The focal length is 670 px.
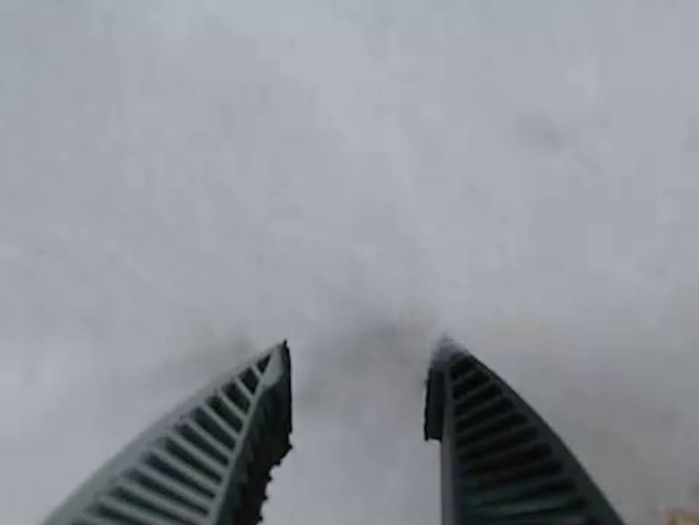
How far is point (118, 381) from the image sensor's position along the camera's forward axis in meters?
0.111

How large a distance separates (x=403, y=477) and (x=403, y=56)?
7.1 cm

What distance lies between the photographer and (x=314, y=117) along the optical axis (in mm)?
102

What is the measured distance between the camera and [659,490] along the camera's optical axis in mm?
122

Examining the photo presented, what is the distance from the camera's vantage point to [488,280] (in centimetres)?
11.1

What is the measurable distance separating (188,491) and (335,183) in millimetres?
50

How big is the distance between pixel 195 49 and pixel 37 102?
0.026 m

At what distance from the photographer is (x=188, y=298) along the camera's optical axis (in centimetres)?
10.9

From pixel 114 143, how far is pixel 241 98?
0.021 m

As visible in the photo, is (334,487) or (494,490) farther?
(334,487)

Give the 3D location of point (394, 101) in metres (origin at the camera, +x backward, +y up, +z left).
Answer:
(-0.103, 0.025, -0.007)

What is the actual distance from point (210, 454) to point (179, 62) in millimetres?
57

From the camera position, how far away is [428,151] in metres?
0.105

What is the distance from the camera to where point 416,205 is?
10.7 centimetres

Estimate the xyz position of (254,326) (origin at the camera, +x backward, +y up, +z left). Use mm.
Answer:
(-110, -11, 16)

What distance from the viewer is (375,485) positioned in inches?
4.70

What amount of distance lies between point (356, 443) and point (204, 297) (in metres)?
0.036

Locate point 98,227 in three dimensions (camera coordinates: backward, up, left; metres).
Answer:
(-0.105, 0.006, 0.040)

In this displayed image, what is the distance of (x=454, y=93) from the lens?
0.338 ft
